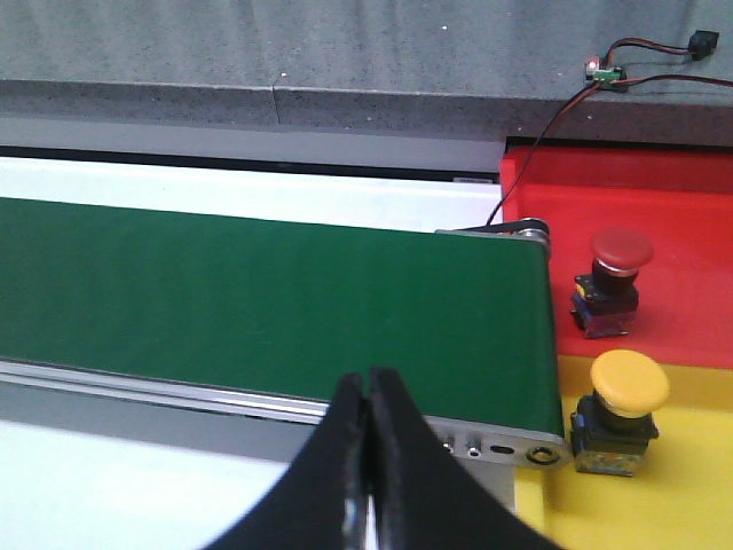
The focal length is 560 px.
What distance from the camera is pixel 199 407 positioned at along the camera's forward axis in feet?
1.039

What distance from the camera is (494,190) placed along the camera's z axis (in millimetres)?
556

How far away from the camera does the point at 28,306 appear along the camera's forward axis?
36.5 centimetres

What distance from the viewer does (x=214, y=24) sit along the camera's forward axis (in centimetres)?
66.7

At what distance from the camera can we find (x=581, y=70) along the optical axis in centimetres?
53.0

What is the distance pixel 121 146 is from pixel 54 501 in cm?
39.6

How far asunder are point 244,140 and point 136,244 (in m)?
0.218

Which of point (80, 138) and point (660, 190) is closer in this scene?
point (660, 190)

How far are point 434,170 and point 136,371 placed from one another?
362 millimetres

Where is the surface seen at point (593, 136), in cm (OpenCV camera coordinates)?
(20.5, -11.1, 50.5)

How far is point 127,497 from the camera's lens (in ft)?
1.110

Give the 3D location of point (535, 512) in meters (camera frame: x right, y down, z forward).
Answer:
(0.088, 0.128, 0.290)

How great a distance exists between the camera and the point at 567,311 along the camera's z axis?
1.409ft

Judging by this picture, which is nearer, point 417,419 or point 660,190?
point 417,419

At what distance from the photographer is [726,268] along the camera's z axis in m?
0.455

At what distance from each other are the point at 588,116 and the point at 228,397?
1.254 ft

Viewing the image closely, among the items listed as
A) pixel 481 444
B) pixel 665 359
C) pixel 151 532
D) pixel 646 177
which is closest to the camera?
pixel 481 444

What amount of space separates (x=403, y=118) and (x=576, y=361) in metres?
0.273

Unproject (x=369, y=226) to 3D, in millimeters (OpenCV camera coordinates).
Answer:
(6, -33, 523)

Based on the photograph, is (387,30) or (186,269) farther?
(387,30)

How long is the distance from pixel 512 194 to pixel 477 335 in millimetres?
206

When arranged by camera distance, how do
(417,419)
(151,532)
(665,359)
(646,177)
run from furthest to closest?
1. (646,177)
2. (665,359)
3. (151,532)
4. (417,419)

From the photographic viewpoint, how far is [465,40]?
1.963 feet
